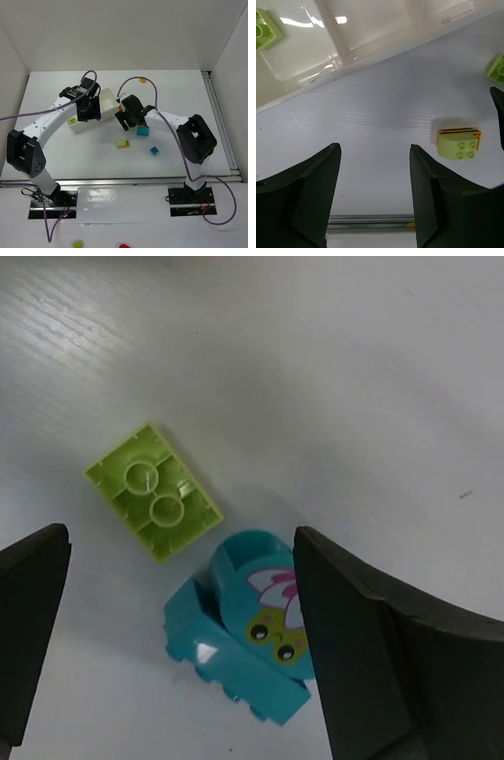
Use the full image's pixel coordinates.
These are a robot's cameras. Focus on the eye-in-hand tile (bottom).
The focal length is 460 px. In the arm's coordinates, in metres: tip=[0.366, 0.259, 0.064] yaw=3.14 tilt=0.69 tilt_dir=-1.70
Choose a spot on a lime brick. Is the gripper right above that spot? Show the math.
Lime brick: at (154, 491)
Where the gripper would land: (175, 513)
Offset right in the image ≈ -0.008 m
Offset up in the image ≈ 0.009 m
Image right, in the arm's axes = (cos(yaw), sin(yaw)) = (cos(3.14), sin(3.14)) = (-1.000, 0.002)
Image up, in the arm's axes = (-sin(yaw), cos(yaw)) = (-0.002, -1.000)
Move = offset right · image right + offset up · image up = -0.008 · (-1.000, 0.002) + 0.009 · (-0.002, -1.000) = (0.008, -0.009) m
Goal = tip + move = (0.366, 0.259) + (0.008, -0.009) = (0.374, 0.250) m
Distance to move = √(0.008² + (-0.009)²) = 0.012 m
Lined up (within 0.02 m)? 0.012 < 0.02, so yes
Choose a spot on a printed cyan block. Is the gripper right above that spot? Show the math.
Printed cyan block: at (257, 626)
Where the gripper would land: (175, 513)
Offset right in the image ≈ 0.031 m
Offset up in the image ≈ -0.044 m
Image right, in the arm's axes = (cos(yaw), sin(yaw)) = (cos(3.14), sin(3.14)) = (-1.000, 0.002)
Image up, in the arm's axes = (-sin(yaw), cos(yaw)) = (-0.002, -1.000)
Move = offset right · image right + offset up · image up = 0.031 · (-1.000, 0.002) + (-0.044) · (-0.002, -1.000) = (-0.031, 0.044) m
Goal = tip + move = (0.366, 0.259) + (-0.031, 0.044) = (0.335, 0.303) m
Distance to move = √((-0.031)² + 0.044²) = 0.054 m
Lined up (within 0.02 m)? 0.054 ≥ 0.02, so no
